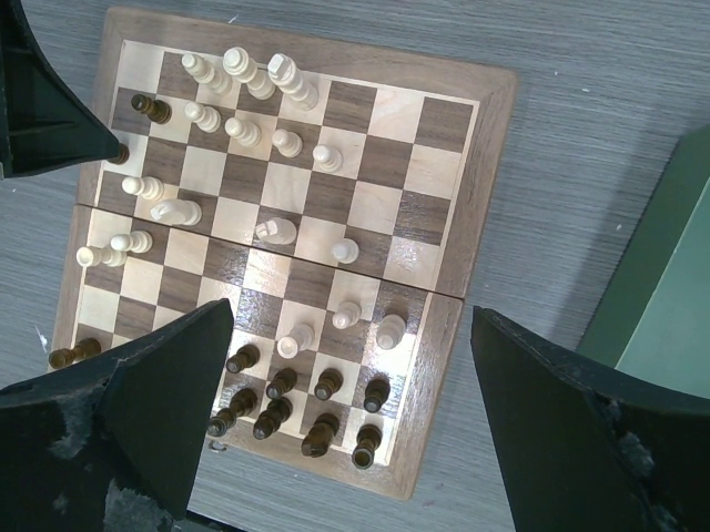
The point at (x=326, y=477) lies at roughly 11.7 inches from the camera.
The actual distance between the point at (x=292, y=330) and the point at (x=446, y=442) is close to 5.3 inches.
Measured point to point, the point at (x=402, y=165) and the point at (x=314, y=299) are 4.1 inches apart.
